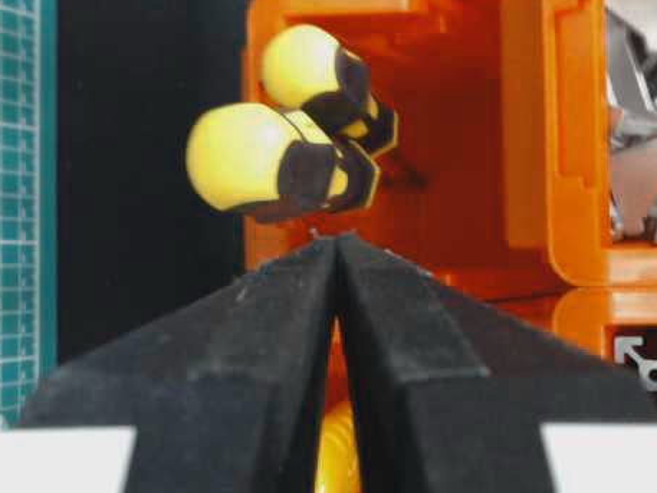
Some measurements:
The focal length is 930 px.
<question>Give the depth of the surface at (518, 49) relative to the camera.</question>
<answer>I'd say 10.7 inches.</answer>
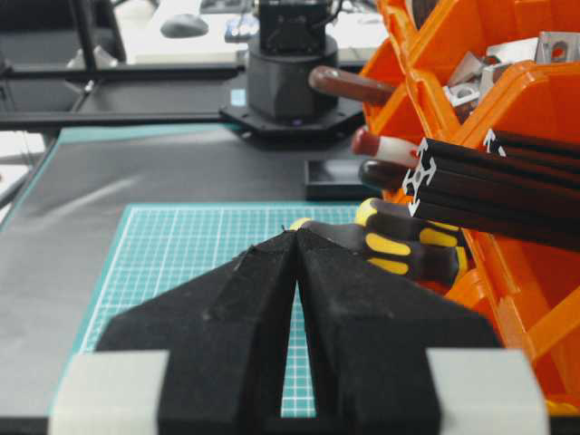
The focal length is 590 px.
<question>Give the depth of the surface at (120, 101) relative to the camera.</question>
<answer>I'd say 31.1 inches.</answer>
